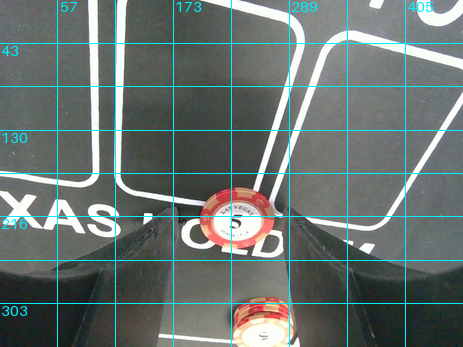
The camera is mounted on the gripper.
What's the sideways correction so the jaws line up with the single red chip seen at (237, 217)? 0.2 inches to the right
